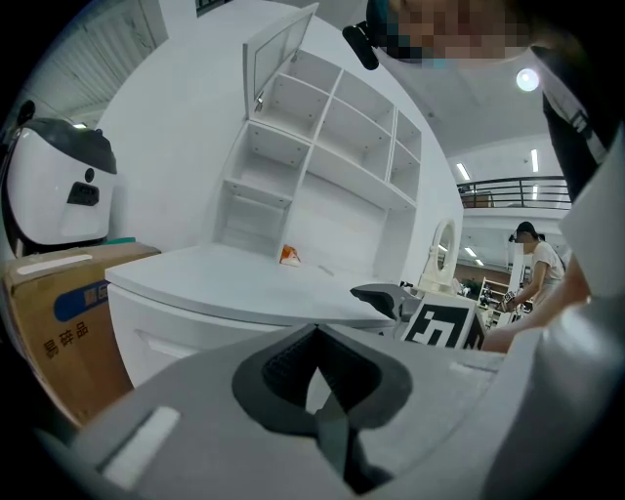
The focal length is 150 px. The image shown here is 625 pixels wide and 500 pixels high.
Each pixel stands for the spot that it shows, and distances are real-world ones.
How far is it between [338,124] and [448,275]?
212.0 centimetres

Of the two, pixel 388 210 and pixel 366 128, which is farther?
pixel 388 210

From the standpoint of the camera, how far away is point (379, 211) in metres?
0.97

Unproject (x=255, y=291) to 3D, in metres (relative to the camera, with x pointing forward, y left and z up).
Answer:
(0.235, 0.101, -0.069)

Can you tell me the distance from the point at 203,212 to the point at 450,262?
7.963 ft

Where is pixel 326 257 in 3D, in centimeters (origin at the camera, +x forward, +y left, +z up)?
(86.4, -7.0, -3.7)

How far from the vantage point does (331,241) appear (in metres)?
0.86

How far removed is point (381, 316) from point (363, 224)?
76.3 centimetres

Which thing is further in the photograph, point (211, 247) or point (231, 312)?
point (211, 247)

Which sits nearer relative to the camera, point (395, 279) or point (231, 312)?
point (231, 312)

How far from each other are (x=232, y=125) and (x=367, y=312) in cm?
69.6

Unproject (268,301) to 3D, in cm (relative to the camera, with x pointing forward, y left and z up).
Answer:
(21.5, 7.2, -7.7)

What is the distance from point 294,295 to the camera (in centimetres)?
27.6

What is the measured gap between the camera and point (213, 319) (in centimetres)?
15.0

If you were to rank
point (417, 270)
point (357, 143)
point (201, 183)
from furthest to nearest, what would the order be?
point (417, 270) > point (357, 143) > point (201, 183)

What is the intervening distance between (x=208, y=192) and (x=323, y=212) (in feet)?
1.90

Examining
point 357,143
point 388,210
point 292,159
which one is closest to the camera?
point 292,159

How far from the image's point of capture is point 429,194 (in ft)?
4.00

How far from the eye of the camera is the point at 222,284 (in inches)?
8.42

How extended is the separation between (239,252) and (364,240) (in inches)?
29.87

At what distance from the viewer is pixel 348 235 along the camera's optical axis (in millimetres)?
903

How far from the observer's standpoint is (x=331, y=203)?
83.3 centimetres

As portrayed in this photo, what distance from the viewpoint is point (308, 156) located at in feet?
1.69
